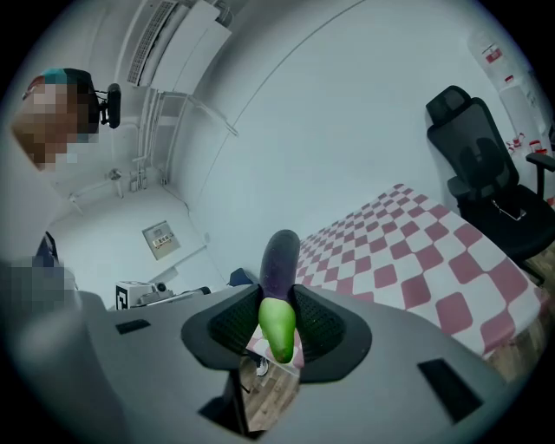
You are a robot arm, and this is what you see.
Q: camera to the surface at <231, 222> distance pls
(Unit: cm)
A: 170.2 cm.
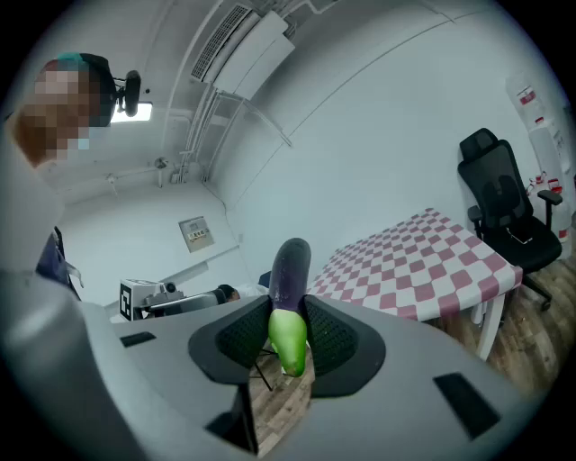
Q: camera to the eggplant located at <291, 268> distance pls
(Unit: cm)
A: 11.6 cm.
